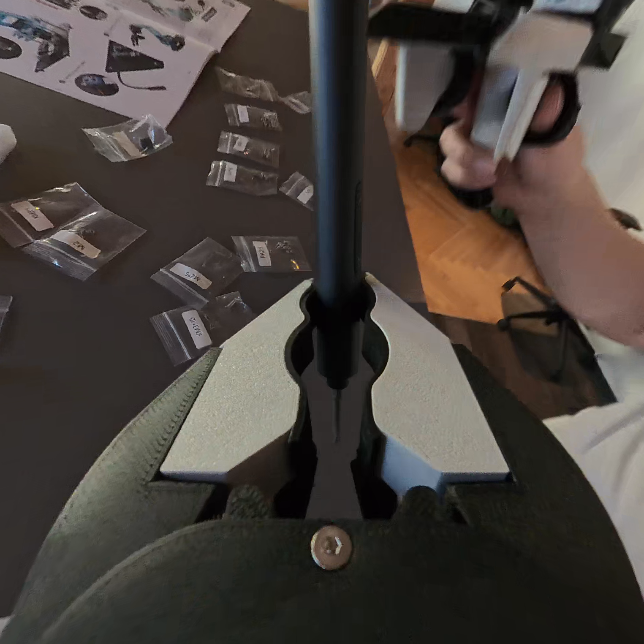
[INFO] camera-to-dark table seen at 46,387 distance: 19.5 cm.
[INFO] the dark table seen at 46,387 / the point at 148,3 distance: 53.4 cm.
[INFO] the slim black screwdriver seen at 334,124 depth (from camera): 9.4 cm.
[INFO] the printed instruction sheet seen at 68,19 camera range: 36.4 cm.
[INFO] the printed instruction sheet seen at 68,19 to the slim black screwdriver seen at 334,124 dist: 46.3 cm.
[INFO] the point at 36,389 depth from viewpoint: 19.3 cm.
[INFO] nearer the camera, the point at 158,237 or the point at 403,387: The point at 403,387.
